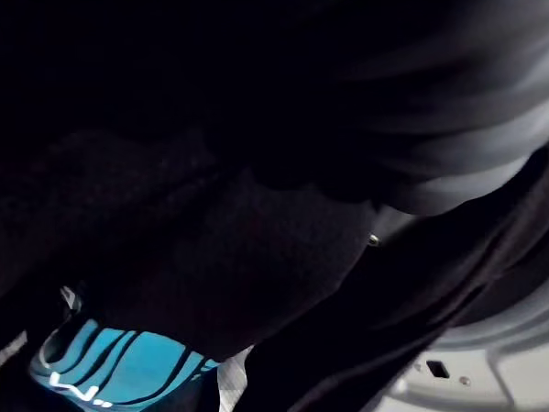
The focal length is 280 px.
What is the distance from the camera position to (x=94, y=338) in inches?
2.91

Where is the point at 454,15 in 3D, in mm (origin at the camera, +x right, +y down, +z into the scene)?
(37, -39, 56)

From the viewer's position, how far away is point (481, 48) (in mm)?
66

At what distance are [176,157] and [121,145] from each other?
0.059ft

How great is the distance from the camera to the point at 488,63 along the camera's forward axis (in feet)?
0.225

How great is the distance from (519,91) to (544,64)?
11 millimetres

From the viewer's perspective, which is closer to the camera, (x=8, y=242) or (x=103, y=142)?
(x=8, y=242)

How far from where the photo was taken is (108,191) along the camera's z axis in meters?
0.075

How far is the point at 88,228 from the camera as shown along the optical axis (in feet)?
0.271

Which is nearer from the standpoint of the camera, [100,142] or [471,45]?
[471,45]

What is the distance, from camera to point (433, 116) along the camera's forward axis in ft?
0.228

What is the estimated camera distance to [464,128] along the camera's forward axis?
70 millimetres

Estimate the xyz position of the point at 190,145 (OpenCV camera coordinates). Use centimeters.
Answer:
(-2.8, -2.0, 9.5)

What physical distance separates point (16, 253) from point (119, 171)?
0.032m

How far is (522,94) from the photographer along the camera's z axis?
0.296ft
